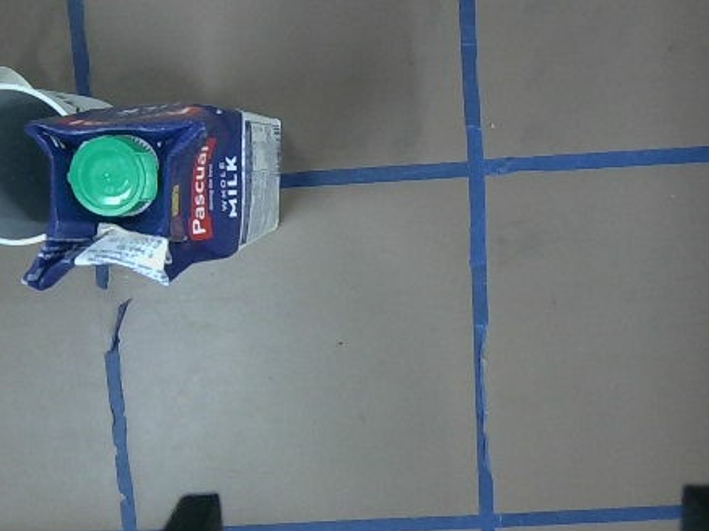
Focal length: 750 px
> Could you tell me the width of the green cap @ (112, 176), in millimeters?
34 mm
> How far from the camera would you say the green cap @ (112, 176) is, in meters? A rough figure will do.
0.29 m
